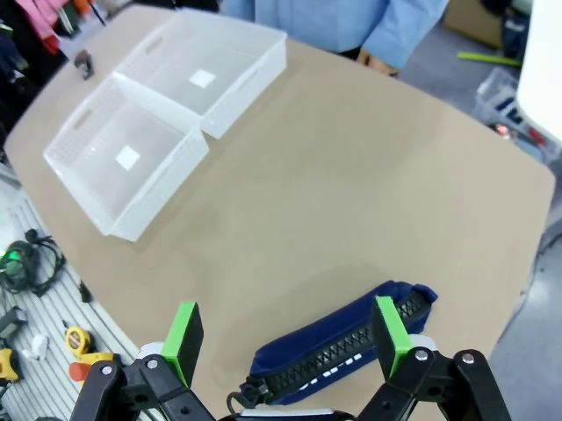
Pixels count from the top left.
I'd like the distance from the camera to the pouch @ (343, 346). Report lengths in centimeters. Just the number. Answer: 28.1
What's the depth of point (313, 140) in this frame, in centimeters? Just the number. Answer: 47.7
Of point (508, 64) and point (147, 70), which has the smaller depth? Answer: point (147, 70)
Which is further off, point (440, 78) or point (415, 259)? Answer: point (440, 78)
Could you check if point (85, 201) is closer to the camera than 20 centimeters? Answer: No.
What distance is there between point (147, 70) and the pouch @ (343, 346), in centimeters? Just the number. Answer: 63.4
